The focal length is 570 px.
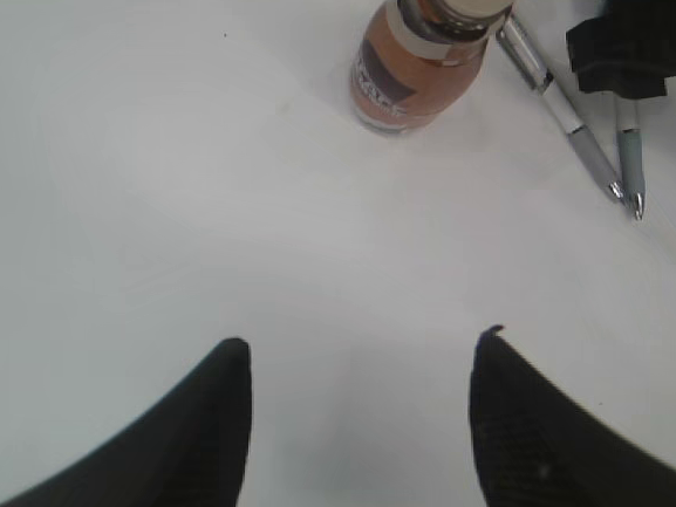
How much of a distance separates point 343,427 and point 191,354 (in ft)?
0.326

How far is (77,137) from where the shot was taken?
330 mm

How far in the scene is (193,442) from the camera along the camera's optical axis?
8.4cm

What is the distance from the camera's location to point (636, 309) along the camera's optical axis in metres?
0.364

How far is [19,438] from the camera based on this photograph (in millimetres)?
332

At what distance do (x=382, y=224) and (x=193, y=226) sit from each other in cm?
11.1

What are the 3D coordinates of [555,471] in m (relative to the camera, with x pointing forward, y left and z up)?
(0.077, -0.029, -0.029)

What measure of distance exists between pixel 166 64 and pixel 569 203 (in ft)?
0.845

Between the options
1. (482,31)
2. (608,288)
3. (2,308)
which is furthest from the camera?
(608,288)

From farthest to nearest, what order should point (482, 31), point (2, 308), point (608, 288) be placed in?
point (608, 288), point (2, 308), point (482, 31)

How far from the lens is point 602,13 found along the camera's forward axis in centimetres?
35.7

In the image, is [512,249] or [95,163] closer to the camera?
[95,163]

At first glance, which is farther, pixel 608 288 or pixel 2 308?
pixel 608 288

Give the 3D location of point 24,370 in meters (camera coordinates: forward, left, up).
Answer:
(0.331, 0.174, -0.065)

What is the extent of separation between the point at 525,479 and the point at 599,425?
1.4cm

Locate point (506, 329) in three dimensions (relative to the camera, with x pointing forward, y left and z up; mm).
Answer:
(356, -104, -47)

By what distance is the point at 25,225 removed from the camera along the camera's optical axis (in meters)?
0.329

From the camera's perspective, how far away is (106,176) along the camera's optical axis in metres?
0.332

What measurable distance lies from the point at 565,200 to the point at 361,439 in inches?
7.59

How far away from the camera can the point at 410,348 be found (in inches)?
13.82

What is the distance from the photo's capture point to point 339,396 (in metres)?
0.348

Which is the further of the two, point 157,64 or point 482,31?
point 157,64

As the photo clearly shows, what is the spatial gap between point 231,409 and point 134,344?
253 millimetres
